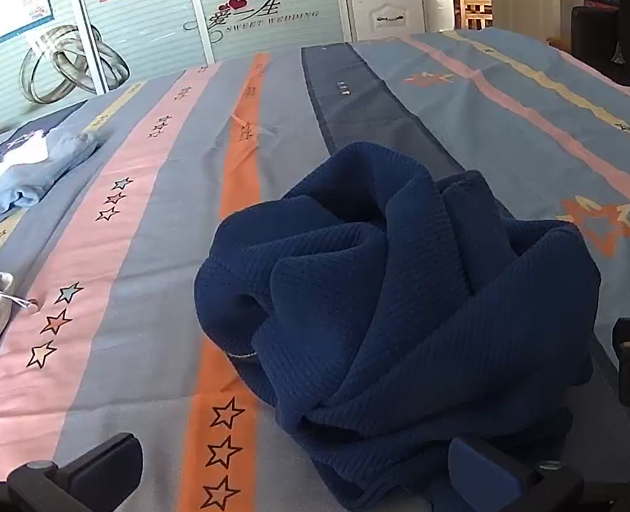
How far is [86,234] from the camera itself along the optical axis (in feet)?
1.88

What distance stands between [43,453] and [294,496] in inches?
7.73

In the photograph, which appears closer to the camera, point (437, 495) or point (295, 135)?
point (437, 495)

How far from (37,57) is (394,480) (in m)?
2.57

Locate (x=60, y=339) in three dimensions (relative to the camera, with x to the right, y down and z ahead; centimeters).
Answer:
(-24.0, 7.2, 40.1)

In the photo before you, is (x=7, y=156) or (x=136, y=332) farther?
(x=7, y=156)

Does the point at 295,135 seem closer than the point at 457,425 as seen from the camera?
No

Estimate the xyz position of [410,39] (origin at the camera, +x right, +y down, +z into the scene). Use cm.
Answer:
(29.9, -69.0, 137.4)

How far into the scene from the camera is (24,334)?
1.367 ft

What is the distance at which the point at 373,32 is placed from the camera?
2.23m

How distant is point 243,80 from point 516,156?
782mm

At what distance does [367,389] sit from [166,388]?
0.19 metres

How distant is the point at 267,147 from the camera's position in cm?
71.0

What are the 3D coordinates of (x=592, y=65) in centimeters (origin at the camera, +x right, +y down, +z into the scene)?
(98.2, -71.5, 140.2)

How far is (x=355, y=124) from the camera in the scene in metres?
0.74

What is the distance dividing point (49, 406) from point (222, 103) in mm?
793

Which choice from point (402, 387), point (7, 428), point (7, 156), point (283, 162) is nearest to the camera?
point (402, 387)

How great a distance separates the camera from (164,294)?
1.419 feet

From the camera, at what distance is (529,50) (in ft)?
3.45

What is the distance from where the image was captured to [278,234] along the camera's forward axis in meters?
0.28

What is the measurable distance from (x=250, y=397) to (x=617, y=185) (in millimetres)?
494

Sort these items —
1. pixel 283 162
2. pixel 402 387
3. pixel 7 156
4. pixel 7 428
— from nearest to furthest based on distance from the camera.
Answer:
pixel 402 387, pixel 7 428, pixel 283 162, pixel 7 156

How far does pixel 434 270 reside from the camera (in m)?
0.23
